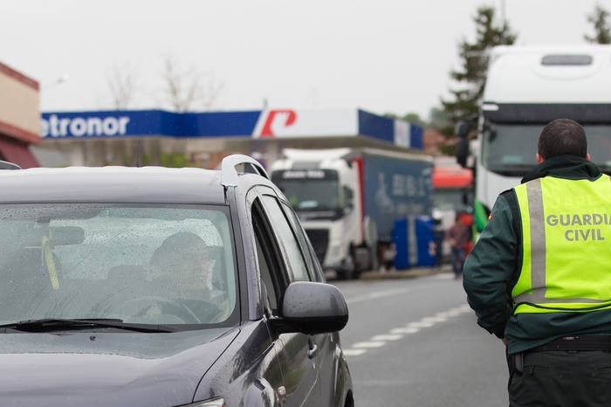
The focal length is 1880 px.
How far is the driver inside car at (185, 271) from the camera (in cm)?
632.4
